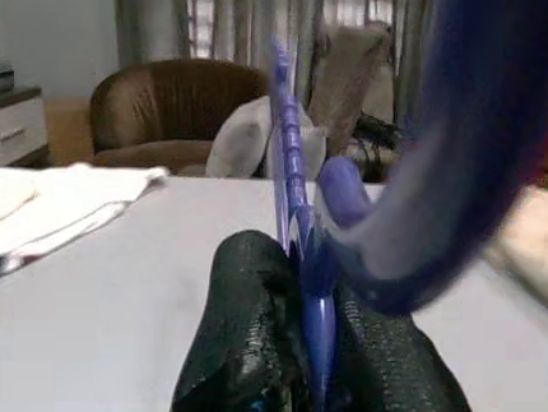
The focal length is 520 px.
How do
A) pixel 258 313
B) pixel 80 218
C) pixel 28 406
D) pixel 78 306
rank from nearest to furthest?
1. pixel 258 313
2. pixel 28 406
3. pixel 78 306
4. pixel 80 218

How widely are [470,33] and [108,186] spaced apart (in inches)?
23.03

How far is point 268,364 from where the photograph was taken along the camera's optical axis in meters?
0.063

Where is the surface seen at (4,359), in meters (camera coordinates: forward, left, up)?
(0.325, 0.174, -0.099)

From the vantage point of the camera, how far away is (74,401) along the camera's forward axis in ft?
0.961

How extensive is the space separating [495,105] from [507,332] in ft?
1.166

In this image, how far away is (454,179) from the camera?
71mm

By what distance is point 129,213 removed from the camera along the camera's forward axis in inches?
22.19

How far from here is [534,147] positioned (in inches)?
2.80

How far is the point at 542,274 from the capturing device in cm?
41.8

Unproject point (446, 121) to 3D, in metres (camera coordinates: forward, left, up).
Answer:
(0.071, -0.024, 0.011)

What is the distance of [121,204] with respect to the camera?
57.0 centimetres

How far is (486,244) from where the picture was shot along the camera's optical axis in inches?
2.91

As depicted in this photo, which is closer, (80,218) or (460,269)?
(460,269)

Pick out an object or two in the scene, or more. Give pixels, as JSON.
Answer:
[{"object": "hanger", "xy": [291, 167]}]

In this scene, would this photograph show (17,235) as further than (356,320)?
Yes

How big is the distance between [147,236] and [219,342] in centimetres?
46.1

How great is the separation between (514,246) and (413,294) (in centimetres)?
43.3
